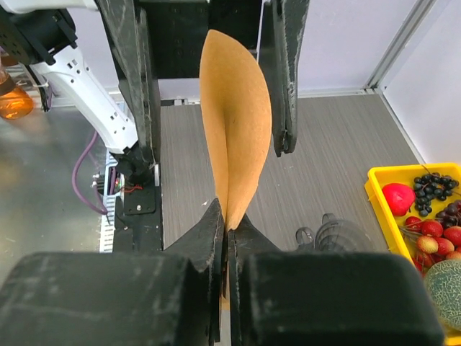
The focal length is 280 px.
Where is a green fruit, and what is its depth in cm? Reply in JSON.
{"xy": [442, 279], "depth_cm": 49.2}
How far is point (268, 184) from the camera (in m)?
0.70
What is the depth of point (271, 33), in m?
0.15
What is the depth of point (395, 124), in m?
0.85
